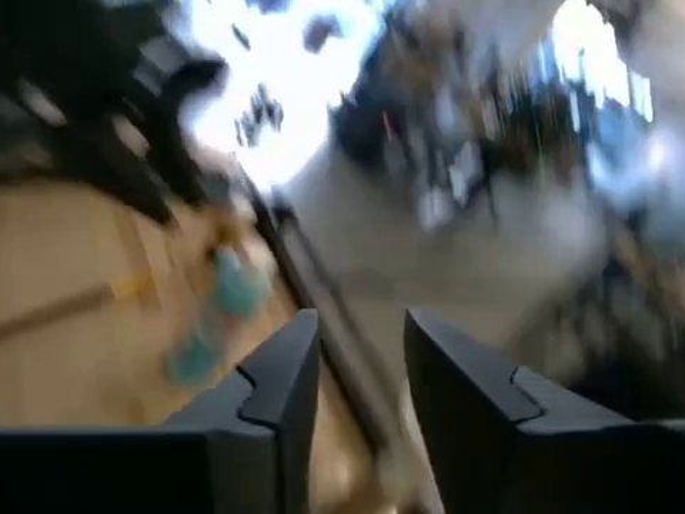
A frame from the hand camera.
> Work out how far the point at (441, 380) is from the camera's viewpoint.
8.4 centimetres
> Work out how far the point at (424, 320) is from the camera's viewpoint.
9.8 centimetres
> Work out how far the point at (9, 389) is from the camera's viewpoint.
35.2 centimetres
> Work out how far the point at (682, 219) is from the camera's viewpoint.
295.5 centimetres
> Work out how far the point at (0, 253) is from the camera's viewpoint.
43.2 centimetres
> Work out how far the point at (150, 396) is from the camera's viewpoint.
41.7 centimetres
